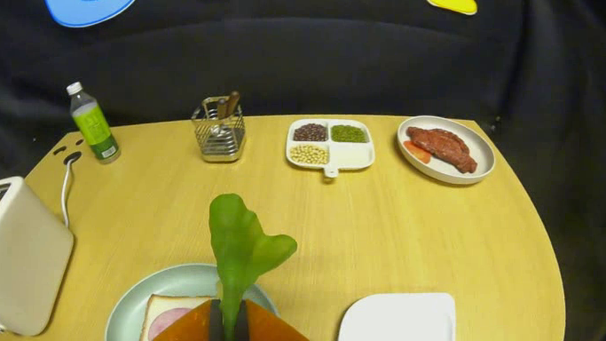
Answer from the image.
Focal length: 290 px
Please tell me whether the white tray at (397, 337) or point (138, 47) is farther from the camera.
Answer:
point (138, 47)
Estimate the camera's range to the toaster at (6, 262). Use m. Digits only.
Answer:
0.187
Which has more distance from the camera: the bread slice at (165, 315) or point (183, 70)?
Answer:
point (183, 70)
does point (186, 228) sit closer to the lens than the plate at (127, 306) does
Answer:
Nope
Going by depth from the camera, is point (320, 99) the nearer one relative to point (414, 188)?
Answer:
Nope
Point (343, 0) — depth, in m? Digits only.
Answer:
0.520
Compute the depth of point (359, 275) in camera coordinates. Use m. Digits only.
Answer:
0.334
